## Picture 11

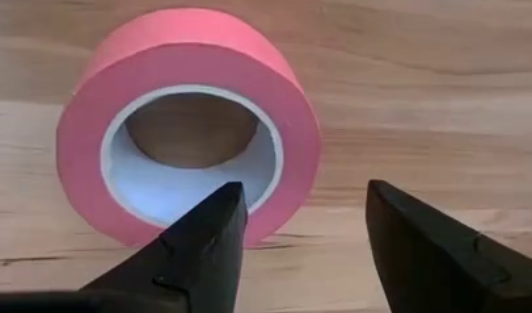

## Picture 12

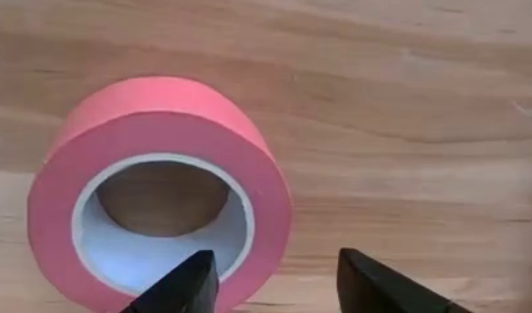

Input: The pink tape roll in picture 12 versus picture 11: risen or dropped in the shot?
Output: dropped
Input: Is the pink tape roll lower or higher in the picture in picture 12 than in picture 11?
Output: lower
